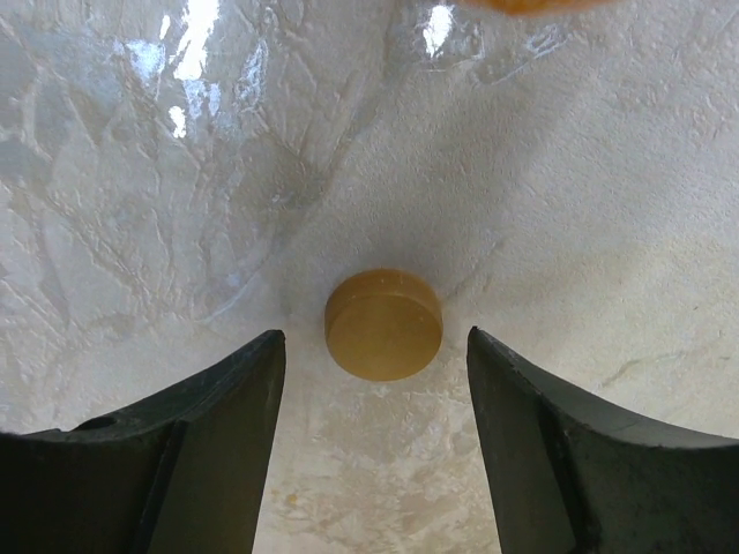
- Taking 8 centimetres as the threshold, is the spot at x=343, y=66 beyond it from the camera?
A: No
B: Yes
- B
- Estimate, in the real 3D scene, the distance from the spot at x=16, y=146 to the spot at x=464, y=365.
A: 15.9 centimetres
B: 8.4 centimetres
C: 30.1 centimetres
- A
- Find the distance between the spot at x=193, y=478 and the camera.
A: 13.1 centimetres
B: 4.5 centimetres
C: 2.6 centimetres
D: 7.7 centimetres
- D
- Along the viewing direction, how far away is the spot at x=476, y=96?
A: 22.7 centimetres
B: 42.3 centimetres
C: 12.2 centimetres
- C
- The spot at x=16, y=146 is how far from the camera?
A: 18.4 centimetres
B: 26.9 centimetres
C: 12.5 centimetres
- C
